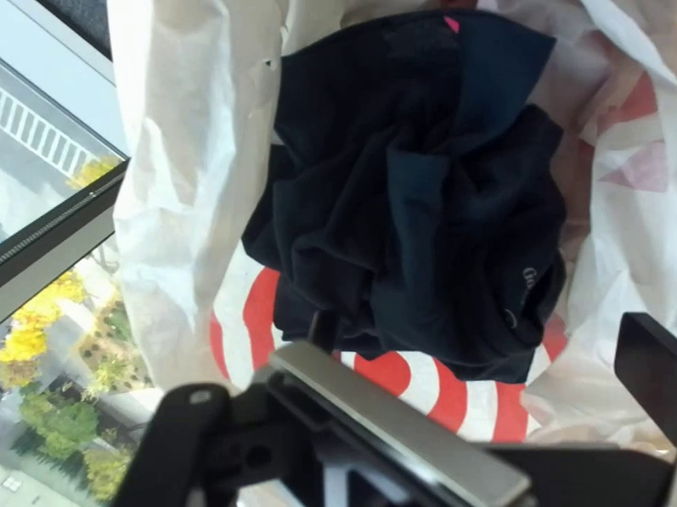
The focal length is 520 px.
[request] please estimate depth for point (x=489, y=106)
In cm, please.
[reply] 22.4cm.
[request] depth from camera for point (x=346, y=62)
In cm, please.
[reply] 25.8cm.
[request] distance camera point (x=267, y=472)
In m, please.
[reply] 0.114m.
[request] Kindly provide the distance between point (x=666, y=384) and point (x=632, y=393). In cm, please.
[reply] 1.8cm.
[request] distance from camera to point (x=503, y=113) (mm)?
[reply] 222mm.
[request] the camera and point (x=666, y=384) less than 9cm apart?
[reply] No.
